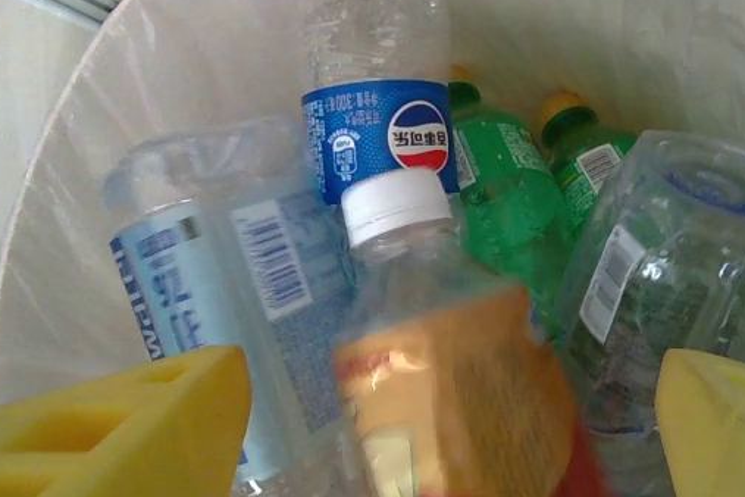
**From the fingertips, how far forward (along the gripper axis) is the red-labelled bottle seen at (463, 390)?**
0.027 meters

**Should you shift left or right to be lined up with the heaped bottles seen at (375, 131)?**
Left

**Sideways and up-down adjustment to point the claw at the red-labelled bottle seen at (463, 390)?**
Right 0.003 meters and down 0.033 meters

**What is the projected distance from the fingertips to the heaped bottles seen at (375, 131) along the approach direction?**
0.111 meters

